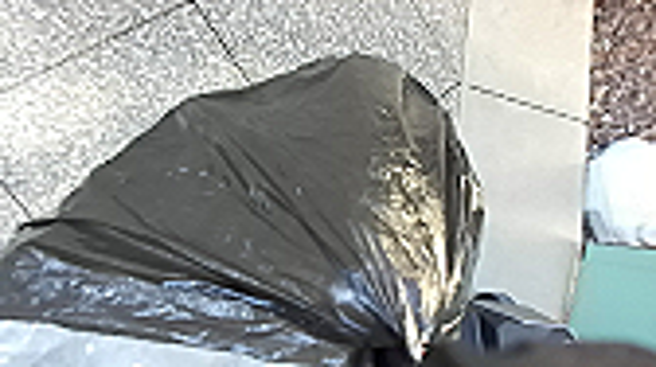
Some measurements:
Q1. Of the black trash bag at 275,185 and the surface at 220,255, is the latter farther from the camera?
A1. No

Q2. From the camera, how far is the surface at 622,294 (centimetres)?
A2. I'd say 107.2cm.

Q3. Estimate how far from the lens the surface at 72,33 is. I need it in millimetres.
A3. About 777mm from the camera.

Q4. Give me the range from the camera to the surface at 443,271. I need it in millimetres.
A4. 130mm from the camera.

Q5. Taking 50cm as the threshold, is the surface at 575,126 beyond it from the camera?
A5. Yes

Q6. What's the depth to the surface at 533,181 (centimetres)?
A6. Roughly 120.7cm.

